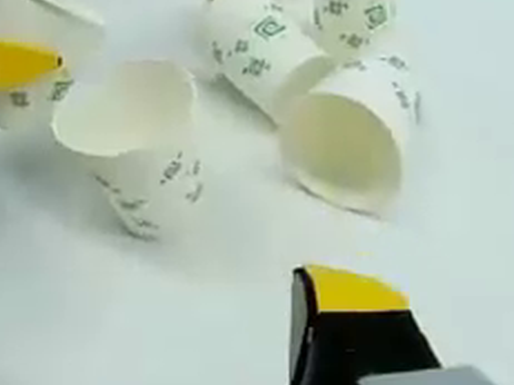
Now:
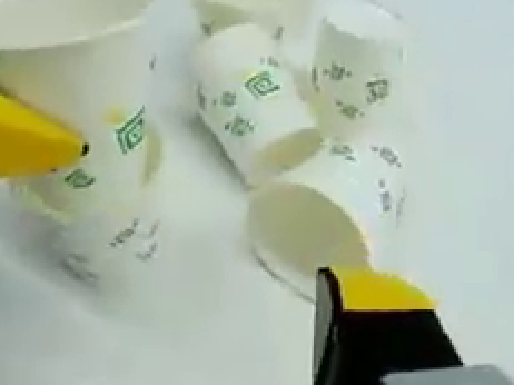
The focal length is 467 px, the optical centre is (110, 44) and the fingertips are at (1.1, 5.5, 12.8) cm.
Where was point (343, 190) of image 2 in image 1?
[362, 92]
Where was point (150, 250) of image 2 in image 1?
[196, 189]
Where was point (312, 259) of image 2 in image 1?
[347, 168]
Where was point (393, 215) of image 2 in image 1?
[412, 112]
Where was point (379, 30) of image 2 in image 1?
out of view
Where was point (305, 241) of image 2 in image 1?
[339, 150]
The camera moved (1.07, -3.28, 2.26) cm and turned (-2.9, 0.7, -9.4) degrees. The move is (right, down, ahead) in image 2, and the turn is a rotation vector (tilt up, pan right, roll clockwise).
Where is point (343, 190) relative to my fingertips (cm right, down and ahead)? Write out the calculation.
Same point in image 1: (362, 92)
Lens distortion: too large to triangulate
Estimated depth: about 17.8 cm
Right of the camera: about 10.1 cm
Down from the camera: about 6.4 cm
Offset = (right, down, depth) - fingertips = (10.1, 6.4, 17.8) - (1.1, 5.5, 12.8) = (9.0, 0.9, 5.0) cm
Would closing now pinch that exact spot? no
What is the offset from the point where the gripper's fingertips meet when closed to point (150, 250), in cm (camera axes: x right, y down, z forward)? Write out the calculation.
Same point in image 1: (196, 189)
Lens distortion: too large to triangulate
Estimated depth: about 22.7 cm
Right of the camera: about 2.1 cm
Down from the camera: about 10.8 cm
Offset = (right, down, depth) - fingertips = (2.1, 10.8, 22.7) - (1.1, 5.5, 12.8) = (1.0, 5.3, 9.9) cm
Would closing now pinch that exact spot? no
